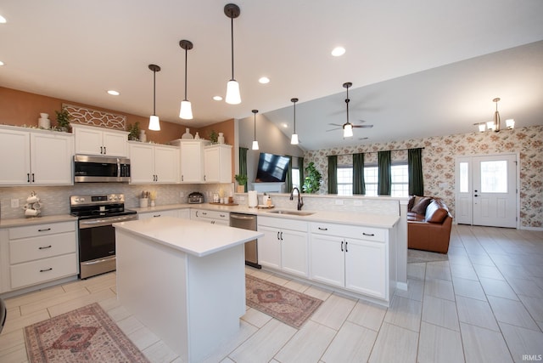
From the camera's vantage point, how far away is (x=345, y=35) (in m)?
2.01

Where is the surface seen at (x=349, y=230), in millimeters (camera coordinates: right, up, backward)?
(907, -569, -2504)

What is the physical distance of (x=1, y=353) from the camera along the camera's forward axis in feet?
5.81

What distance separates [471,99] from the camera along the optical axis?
4.80m

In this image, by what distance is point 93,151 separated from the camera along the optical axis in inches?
135

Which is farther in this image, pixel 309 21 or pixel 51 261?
pixel 51 261

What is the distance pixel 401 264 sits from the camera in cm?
274

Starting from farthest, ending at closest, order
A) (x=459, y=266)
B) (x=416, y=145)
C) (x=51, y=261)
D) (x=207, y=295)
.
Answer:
(x=416, y=145), (x=459, y=266), (x=51, y=261), (x=207, y=295)

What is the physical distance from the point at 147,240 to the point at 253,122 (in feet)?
16.6

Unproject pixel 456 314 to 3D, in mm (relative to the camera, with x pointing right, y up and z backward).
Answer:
(1886, -1347, -2205)

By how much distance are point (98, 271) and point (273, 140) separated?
5.66 metres

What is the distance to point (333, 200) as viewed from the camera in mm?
3266

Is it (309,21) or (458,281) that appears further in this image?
(458,281)

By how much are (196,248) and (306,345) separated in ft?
4.12

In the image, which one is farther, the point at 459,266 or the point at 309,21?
the point at 459,266

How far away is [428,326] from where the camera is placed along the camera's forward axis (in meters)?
2.03

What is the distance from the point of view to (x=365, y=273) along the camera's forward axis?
242 centimetres

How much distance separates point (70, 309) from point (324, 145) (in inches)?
318

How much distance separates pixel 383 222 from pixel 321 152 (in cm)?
692

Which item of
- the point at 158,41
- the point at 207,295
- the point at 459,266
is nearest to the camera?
the point at 207,295

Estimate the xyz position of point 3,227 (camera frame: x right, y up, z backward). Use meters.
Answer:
(-3.18, -0.54, -2.57)

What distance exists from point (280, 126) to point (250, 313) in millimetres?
6209

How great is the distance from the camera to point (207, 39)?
206 centimetres
